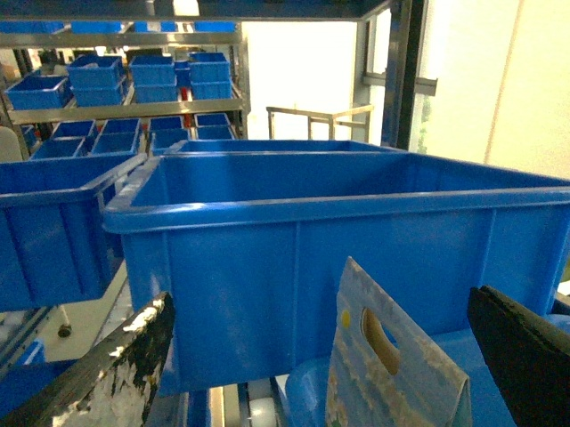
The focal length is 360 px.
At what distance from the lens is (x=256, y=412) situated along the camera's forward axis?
32.5 centimetres

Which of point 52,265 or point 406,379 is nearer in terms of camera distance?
point 406,379

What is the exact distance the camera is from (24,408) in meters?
0.06

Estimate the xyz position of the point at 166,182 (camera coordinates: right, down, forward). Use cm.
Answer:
(-20.4, -6.1, 57.0)

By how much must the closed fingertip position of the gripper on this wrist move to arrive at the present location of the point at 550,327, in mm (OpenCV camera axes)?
(48, 1, -22)

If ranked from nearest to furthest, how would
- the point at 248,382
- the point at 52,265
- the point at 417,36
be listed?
the point at 248,382 < the point at 52,265 < the point at 417,36

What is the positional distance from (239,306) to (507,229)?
274mm

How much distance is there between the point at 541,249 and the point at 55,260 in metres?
0.61

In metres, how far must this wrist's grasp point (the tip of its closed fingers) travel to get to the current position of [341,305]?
0.15

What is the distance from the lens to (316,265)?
1.007 feet

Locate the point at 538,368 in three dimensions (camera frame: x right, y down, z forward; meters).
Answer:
(0.052, 0.032, 0.077)

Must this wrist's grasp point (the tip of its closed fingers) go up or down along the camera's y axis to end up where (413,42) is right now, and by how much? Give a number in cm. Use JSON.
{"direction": "up", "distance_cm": 39.9}

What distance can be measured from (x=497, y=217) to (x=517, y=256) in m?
0.06

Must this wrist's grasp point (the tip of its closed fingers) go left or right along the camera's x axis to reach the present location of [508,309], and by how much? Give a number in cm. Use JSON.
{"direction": "right", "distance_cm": 4.3}

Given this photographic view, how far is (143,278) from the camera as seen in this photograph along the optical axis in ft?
0.90

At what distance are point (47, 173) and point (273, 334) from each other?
76.3 centimetres

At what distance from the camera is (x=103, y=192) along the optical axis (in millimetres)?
550

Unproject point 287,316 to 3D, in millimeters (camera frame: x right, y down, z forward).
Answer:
(-7, 84, 317)

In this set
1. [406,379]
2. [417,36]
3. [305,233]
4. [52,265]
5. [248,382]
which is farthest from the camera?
[417,36]

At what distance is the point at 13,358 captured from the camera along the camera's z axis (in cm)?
47.1

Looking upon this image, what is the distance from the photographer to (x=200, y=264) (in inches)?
10.99

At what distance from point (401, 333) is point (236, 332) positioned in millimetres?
173

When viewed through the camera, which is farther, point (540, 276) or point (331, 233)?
point (540, 276)

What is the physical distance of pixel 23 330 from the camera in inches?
19.48

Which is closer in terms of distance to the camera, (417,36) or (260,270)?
(260,270)

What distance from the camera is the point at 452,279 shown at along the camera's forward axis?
0.36m

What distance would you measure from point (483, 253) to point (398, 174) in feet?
1.22
